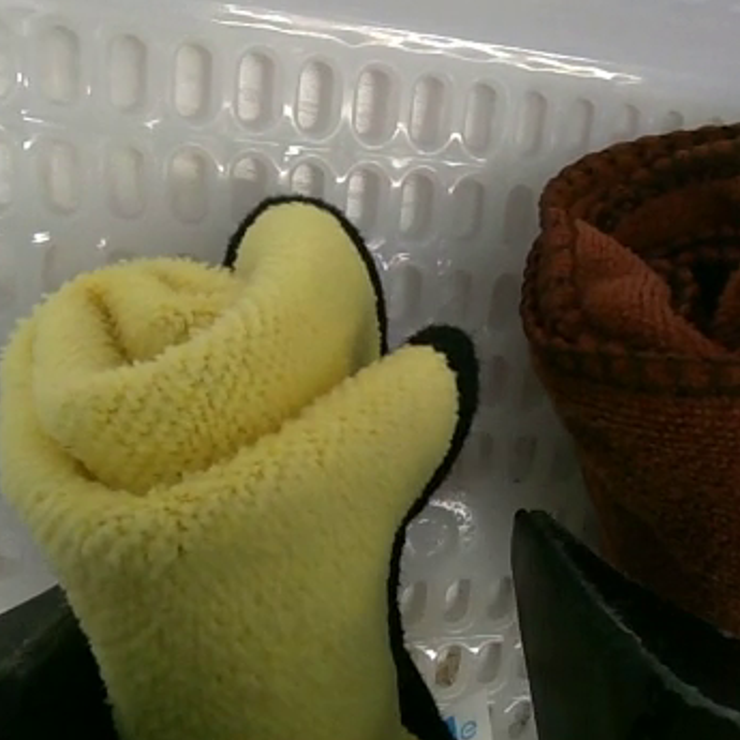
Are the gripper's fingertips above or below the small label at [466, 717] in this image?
In the image, the gripper's fingertips are above the small label at [466, 717].
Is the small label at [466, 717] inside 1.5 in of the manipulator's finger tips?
no
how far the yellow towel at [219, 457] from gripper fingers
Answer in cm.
It's 7.2 cm.
